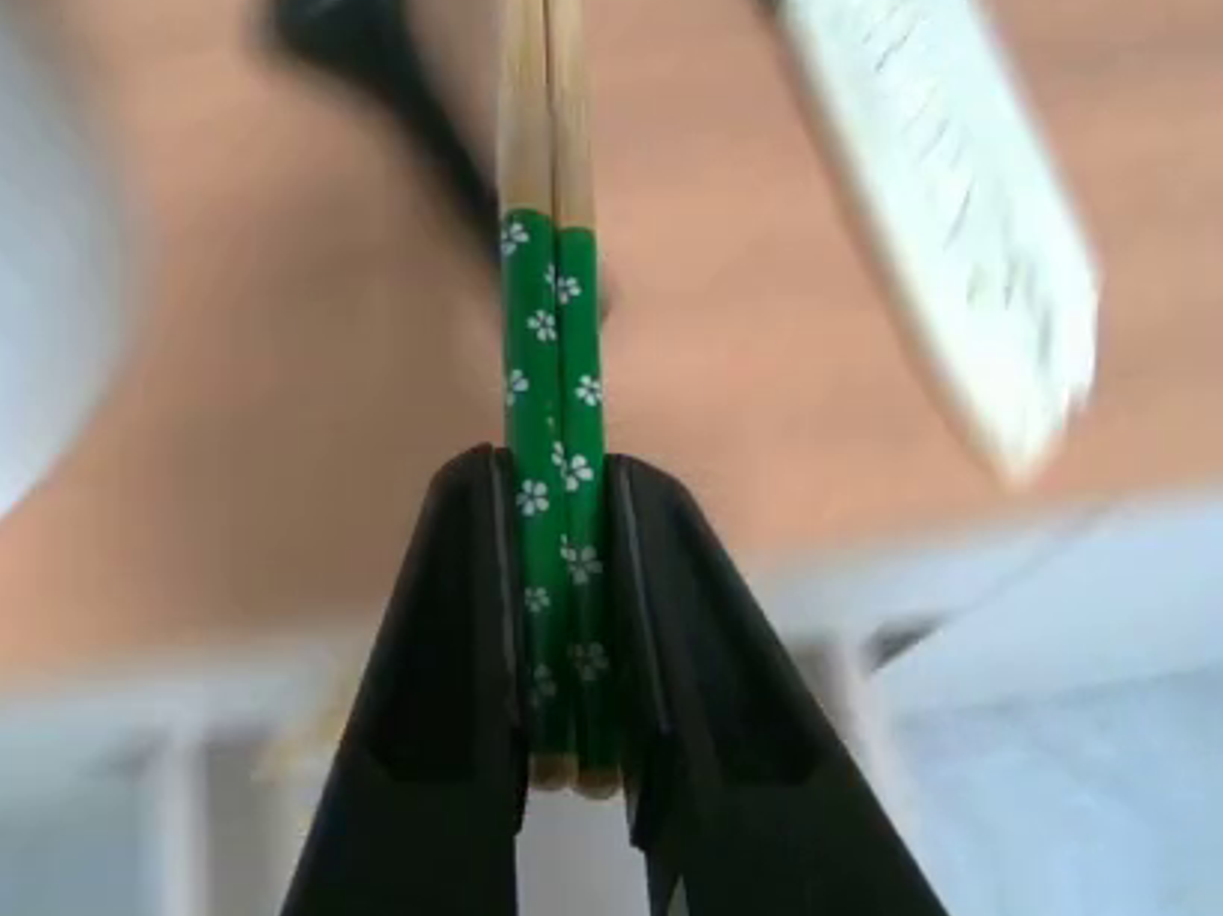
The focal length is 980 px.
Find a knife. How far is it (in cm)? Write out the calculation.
Pixel: (938, 183)
Opposite edges: (871, 243), (1050, 163)
Size in the image = sqrt((1050 - 871)^2 + (243 - 163)^2) = 196 px
Physical size: about 4.9 cm
Depth = focal length * physical size / size in the image = 980 * 4.9 / 196 = 24.5 cm
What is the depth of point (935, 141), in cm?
24.2
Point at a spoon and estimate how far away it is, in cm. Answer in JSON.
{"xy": [371, 49], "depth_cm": 28.4}
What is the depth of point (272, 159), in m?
0.281
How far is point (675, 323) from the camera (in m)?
0.244
